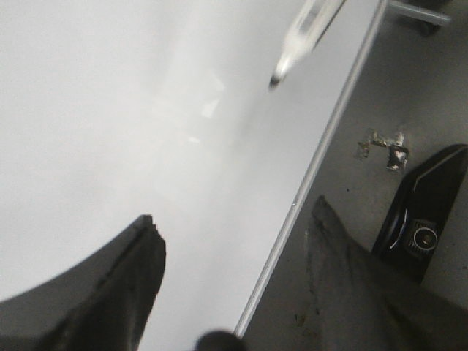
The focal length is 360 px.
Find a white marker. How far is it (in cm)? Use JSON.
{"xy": [309, 25], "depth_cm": 16.2}
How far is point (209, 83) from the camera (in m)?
0.30
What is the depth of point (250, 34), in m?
0.31
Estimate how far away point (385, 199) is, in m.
1.05
